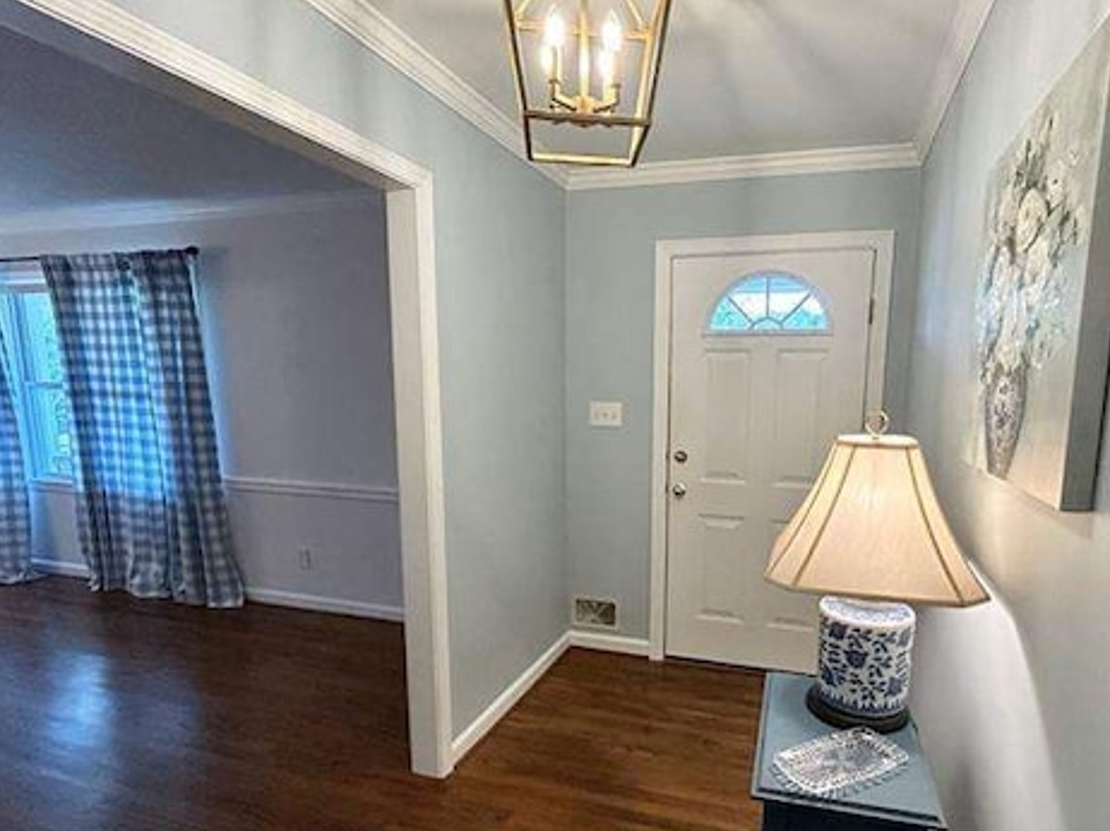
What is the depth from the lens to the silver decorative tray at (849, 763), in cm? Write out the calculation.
Opposite edges: (779, 782), (899, 745)
True span parallel to the image plane: about 24.1 cm
Span in the image = sqrt((899 - 779)^2 + (782 - 745)^2) = 126 px
Focal length: about 620 px
Distance from the camera = focal length * true span / span in the image = 620 * 24.1 / 126 = 118.6 cm
